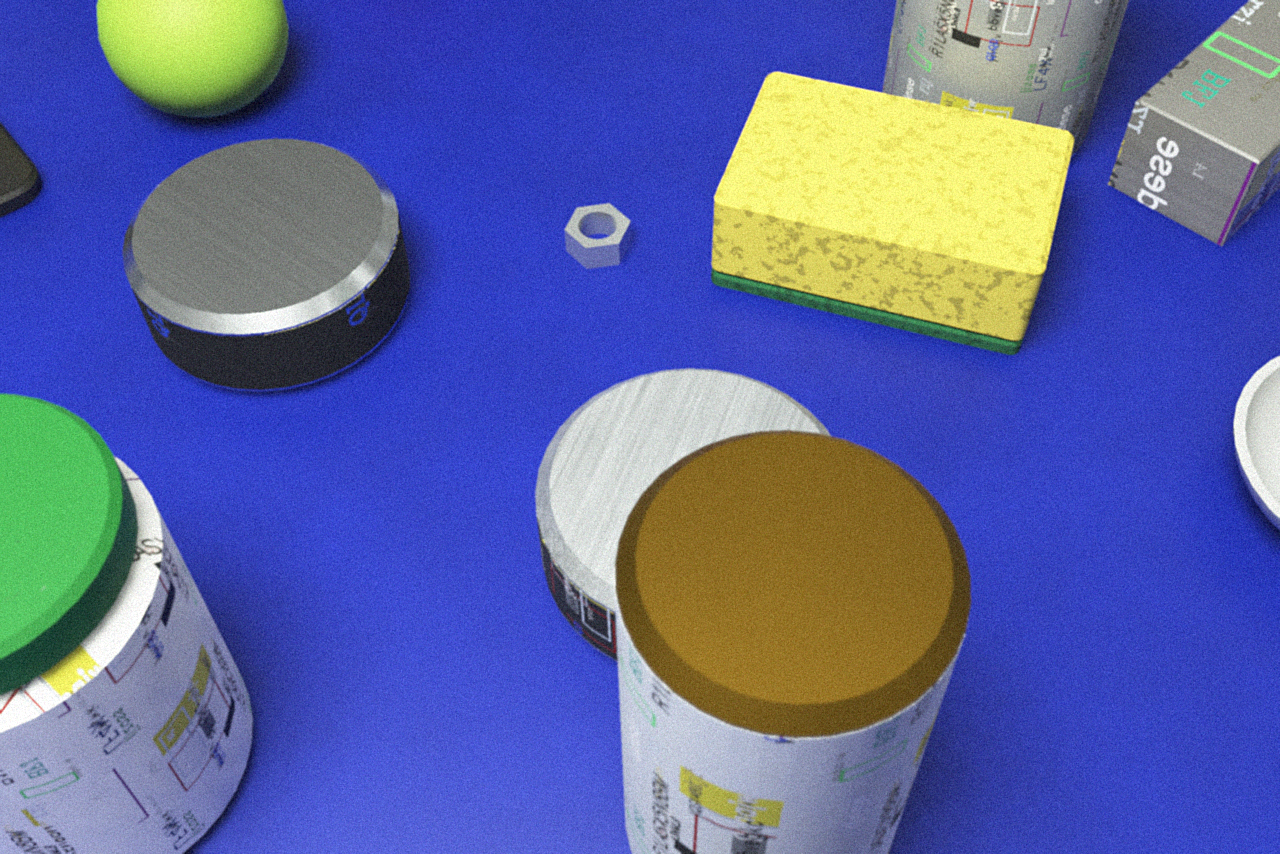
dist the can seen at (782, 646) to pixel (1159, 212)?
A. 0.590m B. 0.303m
B
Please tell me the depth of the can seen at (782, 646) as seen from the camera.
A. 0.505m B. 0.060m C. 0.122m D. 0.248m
D
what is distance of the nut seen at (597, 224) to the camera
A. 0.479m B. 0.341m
A
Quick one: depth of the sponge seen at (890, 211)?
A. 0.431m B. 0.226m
A
